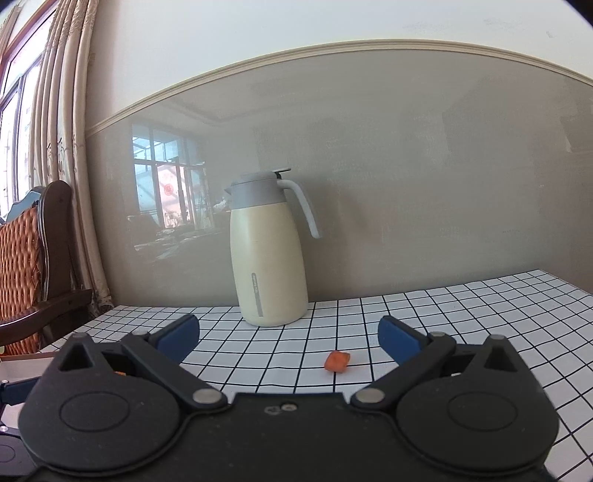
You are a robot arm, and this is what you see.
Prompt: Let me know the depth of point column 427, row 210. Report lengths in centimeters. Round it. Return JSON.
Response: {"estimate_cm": 52}

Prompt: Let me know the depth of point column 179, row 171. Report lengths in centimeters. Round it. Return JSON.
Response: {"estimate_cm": 61}

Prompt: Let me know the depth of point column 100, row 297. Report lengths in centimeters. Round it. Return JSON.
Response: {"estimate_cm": 68}

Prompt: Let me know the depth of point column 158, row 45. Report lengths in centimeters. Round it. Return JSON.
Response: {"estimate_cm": 57}

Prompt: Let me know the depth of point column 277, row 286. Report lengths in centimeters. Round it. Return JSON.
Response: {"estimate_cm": 47}

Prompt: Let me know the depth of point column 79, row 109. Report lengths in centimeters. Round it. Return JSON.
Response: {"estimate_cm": 58}

